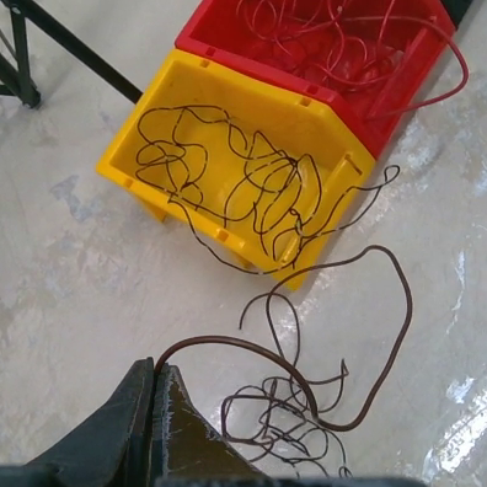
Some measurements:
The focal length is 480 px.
| longest extent of the yellow bin | 18.2 cm |
| the yellow bin est. width | 12.0 cm |
| the yellow bin camera range | 42.1 cm |
